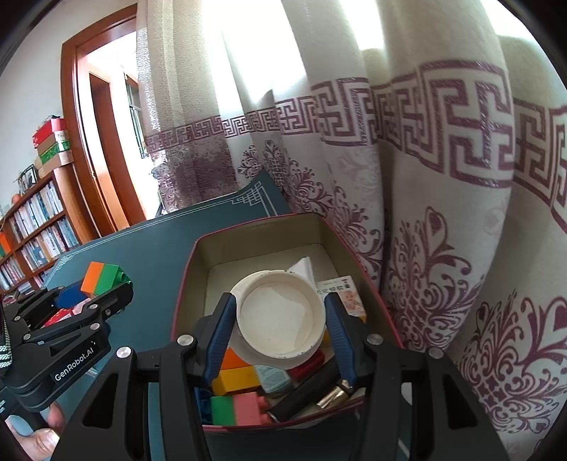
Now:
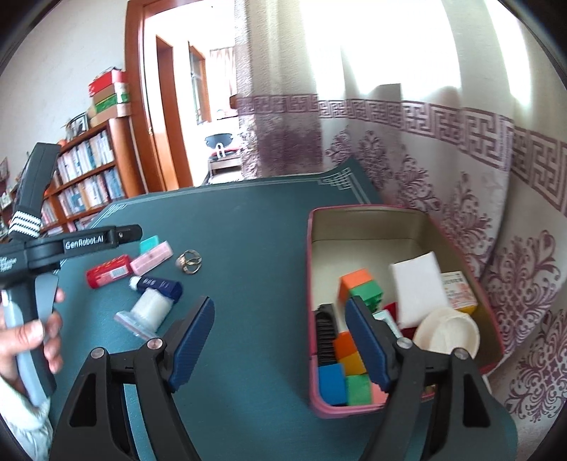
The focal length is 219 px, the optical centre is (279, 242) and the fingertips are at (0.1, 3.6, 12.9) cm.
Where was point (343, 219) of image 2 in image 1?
[234, 239]
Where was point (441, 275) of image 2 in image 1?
[318, 283]
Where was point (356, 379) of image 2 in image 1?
[220, 401]
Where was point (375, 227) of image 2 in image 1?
[272, 240]
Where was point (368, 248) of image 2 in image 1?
[267, 262]
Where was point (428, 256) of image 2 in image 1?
[301, 263]
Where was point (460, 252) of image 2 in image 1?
[351, 251]
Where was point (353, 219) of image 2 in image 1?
[244, 238]
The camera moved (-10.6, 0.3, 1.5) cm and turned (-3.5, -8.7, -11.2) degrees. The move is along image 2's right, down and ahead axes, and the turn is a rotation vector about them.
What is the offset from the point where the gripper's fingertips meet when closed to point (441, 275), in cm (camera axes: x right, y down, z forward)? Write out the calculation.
Same point in image 1: (318, 283)
Lens distortion: too large to triangulate
Depth by eye ≈ 18.5 cm
Right of the camera ≈ 17.3 cm
Down from the camera ≈ 3.5 cm
Offset = (right, down, depth) - fingertips = (17.3, 3.5, 18.5) - (0.1, 3.6, 12.9) = (17.2, -0.1, 5.6) cm
Would the fingertips close on that exact spot? no
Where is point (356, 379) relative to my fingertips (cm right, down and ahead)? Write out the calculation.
Same point in image 1: (220, 401)
Lens distortion: too large to triangulate
Depth by eye ≈ 13.4 cm
Right of the camera ≈ 5.8 cm
Down from the camera ≈ 10.4 cm
Offset = (right, down, depth) - fingertips = (5.8, 10.4, 13.4) - (0.1, 3.6, 12.9) = (5.7, 6.8, 0.5) cm
Would the fingertips close on that exact spot? no
